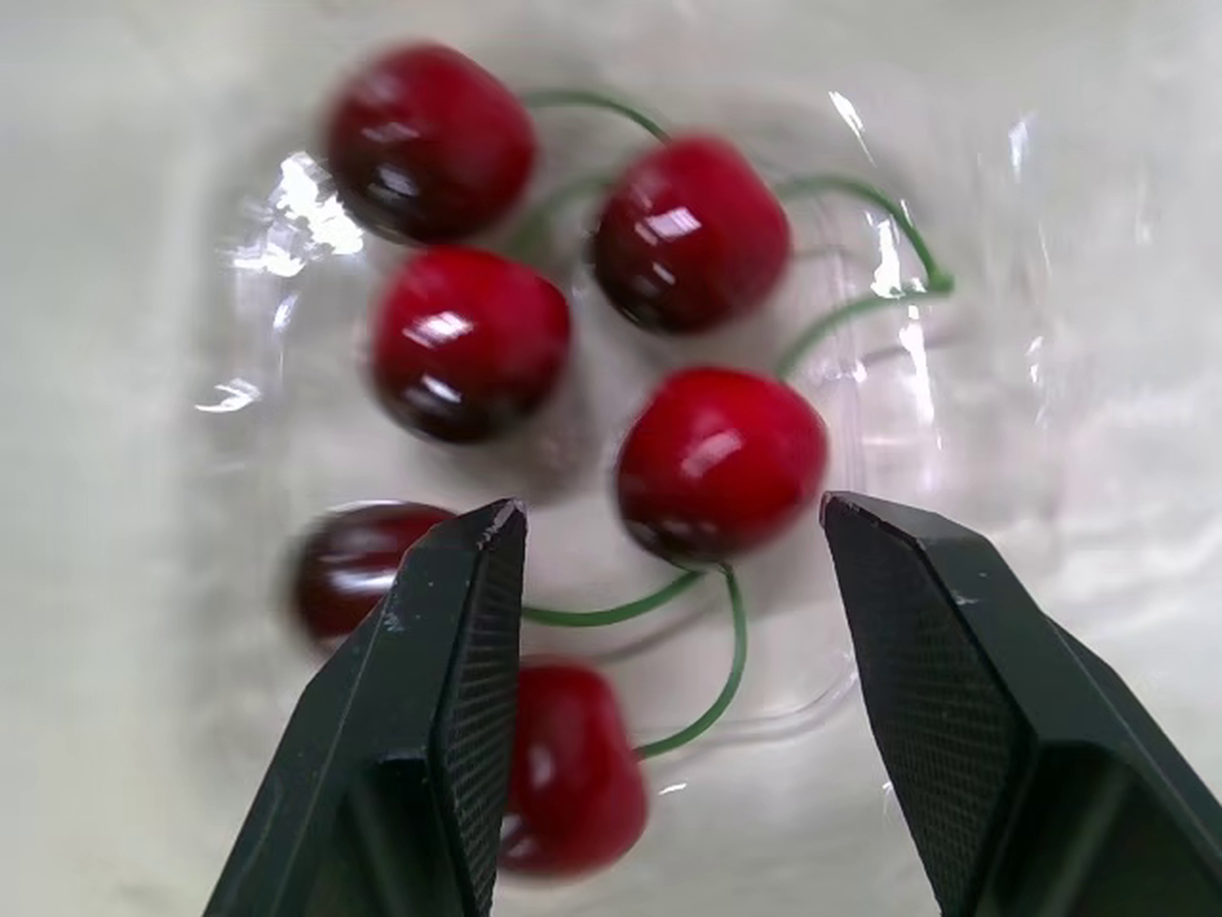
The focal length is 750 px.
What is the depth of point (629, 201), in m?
0.110
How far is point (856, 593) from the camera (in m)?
0.102
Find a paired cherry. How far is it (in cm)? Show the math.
Location: (468, 339)
Endpoints: (374, 311), (556, 382)
Apparent size = sqrt((556 - 374)^2 + (382 - 311)^2) = 195 px
Physical size ≈ 2.9 cm
Distance from the camera = focal length * physical size / apparent size = 750 * 2.9 / 195 = 11.2 cm
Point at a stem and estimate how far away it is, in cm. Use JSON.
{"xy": [722, 702], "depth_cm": 12.7}
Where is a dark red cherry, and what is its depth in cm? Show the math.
Location: (430, 142)
Endpoints: (345, 90), (508, 209)
Apparent size = sqrt((508 - 345)^2 + (209 - 90)^2) = 202 px
Physical size ≈ 2.8 cm
Distance from the camera = focal length * physical size / apparent size = 750 * 2.8 / 202 = 10.4 cm
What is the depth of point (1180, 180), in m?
0.134
